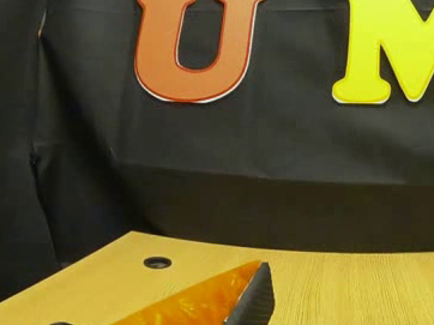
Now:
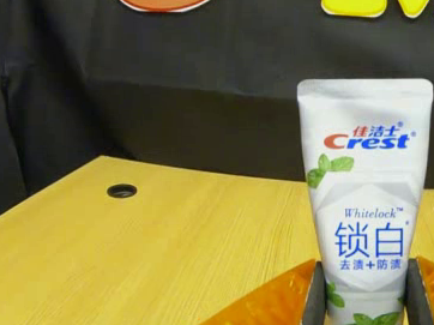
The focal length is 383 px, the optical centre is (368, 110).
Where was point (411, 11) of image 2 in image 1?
[413, 95]
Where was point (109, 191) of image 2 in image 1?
[145, 262]
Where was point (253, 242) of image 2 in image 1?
[288, 308]
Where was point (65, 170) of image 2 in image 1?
[99, 244]
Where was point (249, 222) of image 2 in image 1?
[282, 291]
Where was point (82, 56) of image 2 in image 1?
[110, 140]
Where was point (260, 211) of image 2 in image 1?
[290, 281]
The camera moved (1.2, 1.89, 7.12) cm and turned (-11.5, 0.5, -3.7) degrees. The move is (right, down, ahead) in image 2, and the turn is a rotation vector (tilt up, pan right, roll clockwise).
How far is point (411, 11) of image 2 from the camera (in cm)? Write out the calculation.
Match in image 1: (413, 95)
Lens distortion: too large to triangulate
Depth ≈ 61.0 cm
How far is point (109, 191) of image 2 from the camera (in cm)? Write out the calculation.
Match in image 1: (145, 262)
Lens distortion: too large to triangulate
Depth ≈ 50.3 cm
